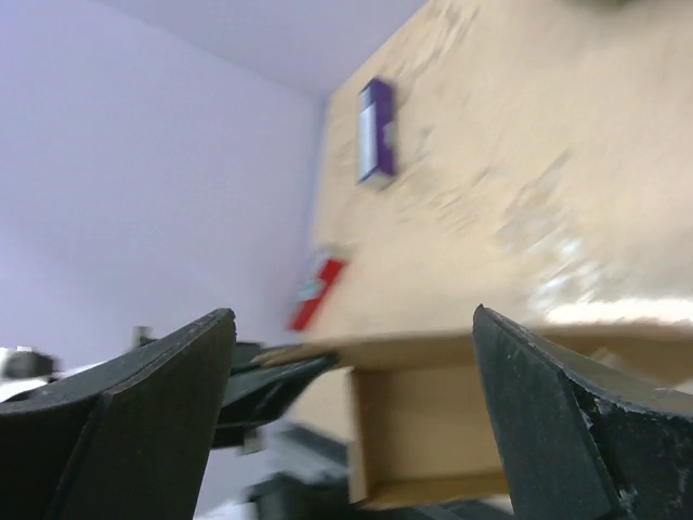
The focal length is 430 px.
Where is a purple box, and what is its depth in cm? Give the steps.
Location: (376, 119)
Edge pixels: (358, 132), (393, 132)
Apparent size = 393 - 358 = 35 px
Physical size ≈ 5.6 cm
Depth = focal length · physical size / apparent size = 430 · 5.6 / 35 = 68.8 cm
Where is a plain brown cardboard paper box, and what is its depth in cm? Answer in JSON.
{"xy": [422, 449], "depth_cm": 33.9}
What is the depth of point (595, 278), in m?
0.36
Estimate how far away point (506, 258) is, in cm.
44.8
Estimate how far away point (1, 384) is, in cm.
21.3
